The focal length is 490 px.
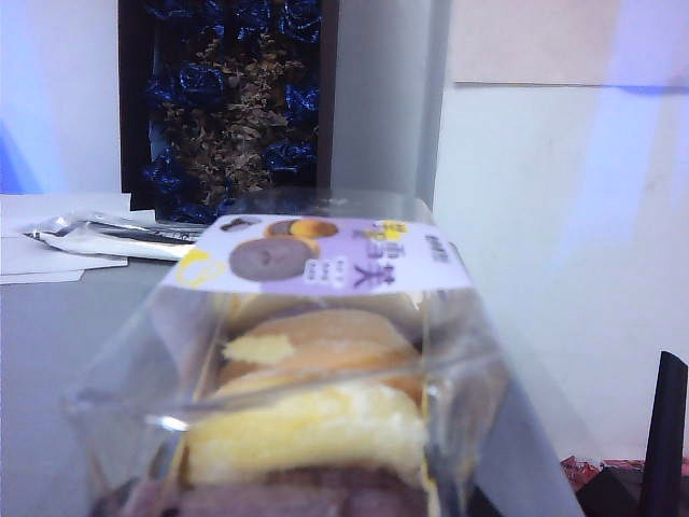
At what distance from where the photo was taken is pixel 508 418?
0.532 ft

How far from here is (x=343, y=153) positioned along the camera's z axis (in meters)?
0.656

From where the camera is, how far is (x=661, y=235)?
0.477 meters

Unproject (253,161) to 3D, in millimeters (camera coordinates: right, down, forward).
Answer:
(-106, -105, 537)

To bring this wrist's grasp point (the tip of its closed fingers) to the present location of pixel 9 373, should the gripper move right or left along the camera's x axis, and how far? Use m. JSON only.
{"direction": "left", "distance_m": 0.113}

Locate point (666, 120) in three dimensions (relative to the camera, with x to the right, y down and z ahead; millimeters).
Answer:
(286, -124, 444)

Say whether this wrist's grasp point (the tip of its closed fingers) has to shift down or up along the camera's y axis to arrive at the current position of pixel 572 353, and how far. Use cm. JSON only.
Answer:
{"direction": "down", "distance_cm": 6.5}

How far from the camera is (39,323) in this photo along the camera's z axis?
21.1 cm

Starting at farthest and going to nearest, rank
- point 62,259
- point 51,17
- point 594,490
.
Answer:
point 51,17 → point 594,490 → point 62,259

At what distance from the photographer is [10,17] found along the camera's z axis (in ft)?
2.078

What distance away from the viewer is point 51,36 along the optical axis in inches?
25.13

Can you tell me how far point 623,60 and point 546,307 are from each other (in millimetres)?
239

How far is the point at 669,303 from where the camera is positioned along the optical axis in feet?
1.634

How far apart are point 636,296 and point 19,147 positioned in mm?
800

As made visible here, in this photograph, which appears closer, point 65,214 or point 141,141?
point 65,214

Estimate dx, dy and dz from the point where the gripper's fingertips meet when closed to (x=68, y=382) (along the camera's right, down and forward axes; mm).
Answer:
(-89, 7, 76)

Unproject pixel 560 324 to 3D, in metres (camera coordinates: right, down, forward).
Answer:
(0.218, 0.071, 0.511)

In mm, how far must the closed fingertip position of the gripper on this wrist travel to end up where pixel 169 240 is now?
237

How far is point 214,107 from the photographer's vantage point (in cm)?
54.6

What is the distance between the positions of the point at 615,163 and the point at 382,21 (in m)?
0.324

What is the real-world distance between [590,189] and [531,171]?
0.059 m

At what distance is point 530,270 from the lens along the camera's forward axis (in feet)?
1.625

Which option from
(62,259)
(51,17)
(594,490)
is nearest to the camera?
(62,259)

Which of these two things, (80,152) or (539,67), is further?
(80,152)

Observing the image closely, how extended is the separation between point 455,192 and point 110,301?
333 millimetres

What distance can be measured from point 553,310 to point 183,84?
46.5cm

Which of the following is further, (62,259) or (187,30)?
(187,30)
